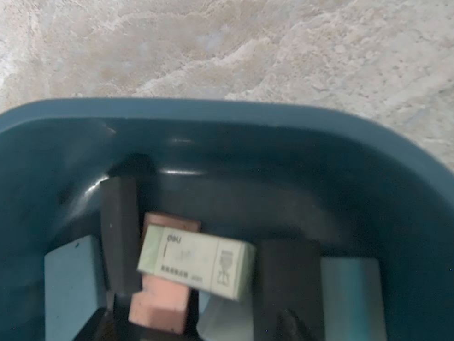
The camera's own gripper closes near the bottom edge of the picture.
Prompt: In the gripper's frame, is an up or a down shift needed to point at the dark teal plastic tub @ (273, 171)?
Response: up

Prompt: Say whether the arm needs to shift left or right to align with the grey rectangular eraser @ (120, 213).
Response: left

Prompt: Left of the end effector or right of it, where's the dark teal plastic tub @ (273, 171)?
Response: right

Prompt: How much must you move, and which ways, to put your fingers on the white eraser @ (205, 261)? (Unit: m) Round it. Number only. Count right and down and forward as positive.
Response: (0.00, -0.01, 0.02)

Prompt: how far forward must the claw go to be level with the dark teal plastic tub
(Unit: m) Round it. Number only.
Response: 0.05

